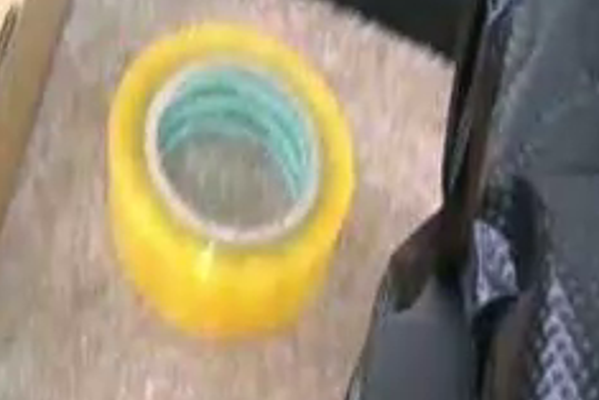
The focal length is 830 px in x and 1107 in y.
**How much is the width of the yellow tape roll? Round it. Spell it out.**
eleven centimetres

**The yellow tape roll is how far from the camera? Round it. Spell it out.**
thirty-eight centimetres

